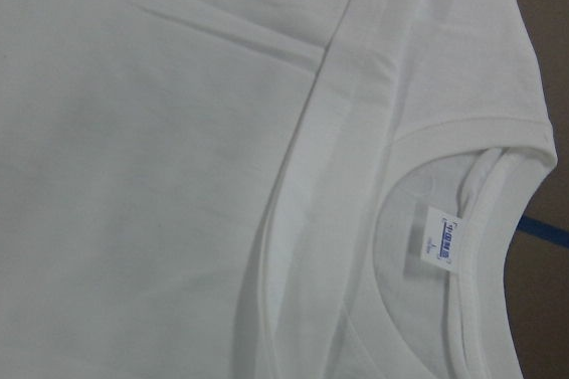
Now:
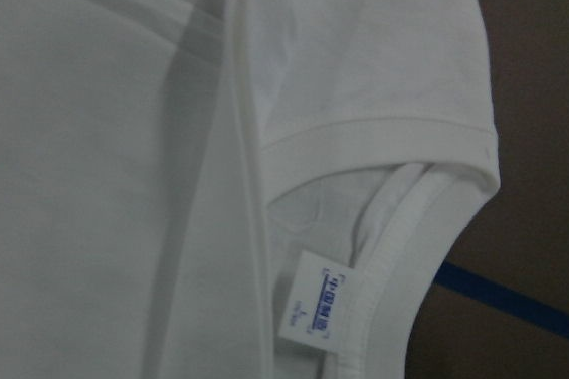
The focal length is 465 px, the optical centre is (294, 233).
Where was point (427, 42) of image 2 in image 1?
[494, 65]
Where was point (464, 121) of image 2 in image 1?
[527, 117]
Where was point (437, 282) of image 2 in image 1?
[517, 227]
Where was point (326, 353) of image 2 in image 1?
[450, 273]
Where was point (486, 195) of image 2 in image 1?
[548, 168]
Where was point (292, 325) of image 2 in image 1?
[427, 253]
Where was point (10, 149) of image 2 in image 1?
[239, 153]
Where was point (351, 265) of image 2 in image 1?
[460, 217]
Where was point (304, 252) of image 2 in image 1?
[429, 207]
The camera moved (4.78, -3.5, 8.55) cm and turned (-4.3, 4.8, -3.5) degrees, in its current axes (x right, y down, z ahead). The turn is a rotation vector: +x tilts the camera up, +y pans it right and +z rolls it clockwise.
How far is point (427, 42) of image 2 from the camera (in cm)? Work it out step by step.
Match in image 1: (494, 65)
Lens distortion: small
Corrected for the turn = (494, 65) rotated by (4.3, -4.8, 3.5) degrees = (465, 42)
Parallax in x = 465 - 427 = 38 px
Pixels from centre = 465 - 294 = 171 px
Depth = (focal length * move right - pixels from centre * move ahead) / parallax = (465 * 4.78 - 171 * 8.55) / 38 = (2222.7 - 1462.05) / 38 = 760.65 / 38 = 20.0 cm
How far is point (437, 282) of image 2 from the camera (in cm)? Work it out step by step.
Match in image 1: (517, 227)
Lens distortion: small
Corrected for the turn = (517, 227) rotated by (4.3, -4.8, 3.5) degrees = (472, 205)
Parallax in y = 205 - 282 = -77 px
Pixels from centre = 205 - 233 = -28 px
Depth = (focal length * move down - pixels from centre * move ahead) / parallax = (465 * (-3.5) - (-28) * 8.55) / (-77) = (-1627.5 - (-239.4)) / (-77) = -1388.1 / (-77) = 18.0 cm
